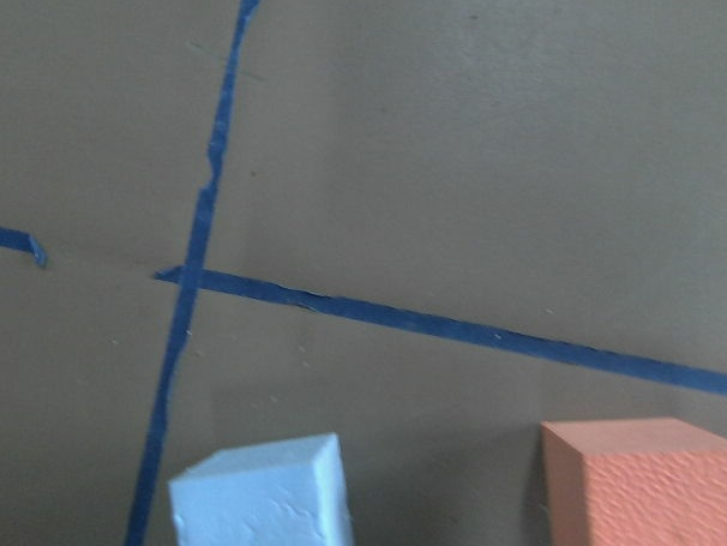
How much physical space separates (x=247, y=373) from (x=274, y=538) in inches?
3.69

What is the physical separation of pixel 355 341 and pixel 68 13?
0.770 feet

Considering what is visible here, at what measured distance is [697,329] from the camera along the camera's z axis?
259 millimetres

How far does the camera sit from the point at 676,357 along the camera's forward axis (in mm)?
259

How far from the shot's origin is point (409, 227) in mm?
276

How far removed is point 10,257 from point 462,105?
0.249m

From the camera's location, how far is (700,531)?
0.645 ft

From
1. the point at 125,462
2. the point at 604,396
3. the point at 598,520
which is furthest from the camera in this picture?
the point at 125,462

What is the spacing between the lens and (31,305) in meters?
0.291

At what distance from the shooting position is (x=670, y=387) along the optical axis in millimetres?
258

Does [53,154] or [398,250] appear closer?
[398,250]

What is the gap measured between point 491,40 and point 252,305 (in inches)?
7.06

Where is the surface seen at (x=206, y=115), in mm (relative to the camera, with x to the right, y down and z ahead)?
(-81, -82, 289)

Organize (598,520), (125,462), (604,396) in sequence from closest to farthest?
1. (598,520)
2. (604,396)
3. (125,462)

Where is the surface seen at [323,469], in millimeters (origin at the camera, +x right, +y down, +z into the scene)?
(-16, 77, 216)

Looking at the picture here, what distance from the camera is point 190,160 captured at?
28.8 cm

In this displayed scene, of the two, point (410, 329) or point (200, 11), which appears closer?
point (410, 329)

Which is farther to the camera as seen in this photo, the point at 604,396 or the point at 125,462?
the point at 125,462

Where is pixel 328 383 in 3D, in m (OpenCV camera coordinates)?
(-0.017, 0.055, 0.274)

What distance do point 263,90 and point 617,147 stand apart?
179 mm

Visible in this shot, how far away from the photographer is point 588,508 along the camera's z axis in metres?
0.200

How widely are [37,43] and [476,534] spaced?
1.117ft

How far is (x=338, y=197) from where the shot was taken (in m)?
0.280
